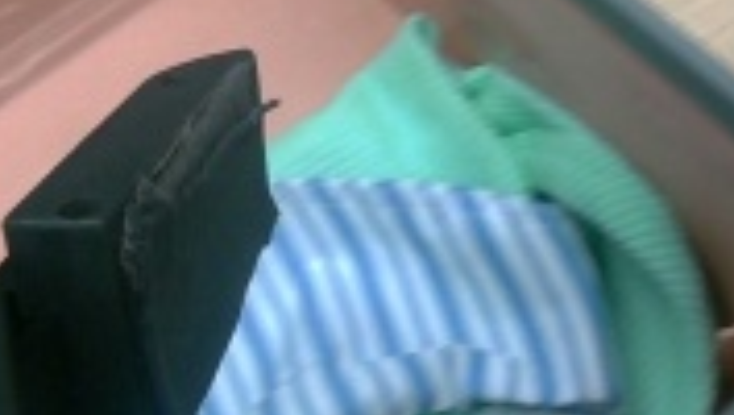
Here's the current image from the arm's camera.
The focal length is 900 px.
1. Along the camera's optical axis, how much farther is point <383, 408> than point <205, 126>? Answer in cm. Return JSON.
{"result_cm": 10.2}
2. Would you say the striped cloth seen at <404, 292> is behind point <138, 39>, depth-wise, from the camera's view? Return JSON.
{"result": false}
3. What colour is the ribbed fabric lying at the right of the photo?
The ribbed fabric is green.
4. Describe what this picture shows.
A black gripper finger is close to a blue-and-white striped cloth and a ribbed green cloth lying together on a pinkish surface.
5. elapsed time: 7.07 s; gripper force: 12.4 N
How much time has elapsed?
7.07 s
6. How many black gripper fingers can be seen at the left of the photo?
One
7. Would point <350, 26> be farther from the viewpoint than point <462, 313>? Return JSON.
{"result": true}
